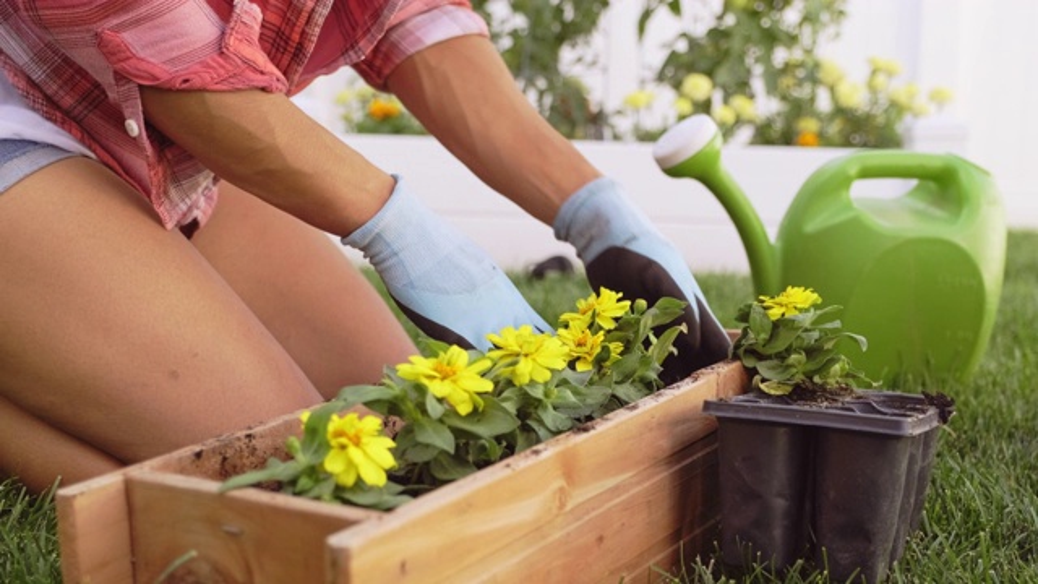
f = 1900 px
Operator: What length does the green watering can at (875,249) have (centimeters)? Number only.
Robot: 36.7
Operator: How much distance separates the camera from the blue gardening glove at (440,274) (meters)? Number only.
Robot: 1.432
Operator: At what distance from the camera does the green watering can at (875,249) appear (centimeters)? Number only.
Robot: 183.6
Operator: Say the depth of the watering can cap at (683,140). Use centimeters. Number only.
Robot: 172.1
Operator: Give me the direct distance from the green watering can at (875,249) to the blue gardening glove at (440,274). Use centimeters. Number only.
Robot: 57.1
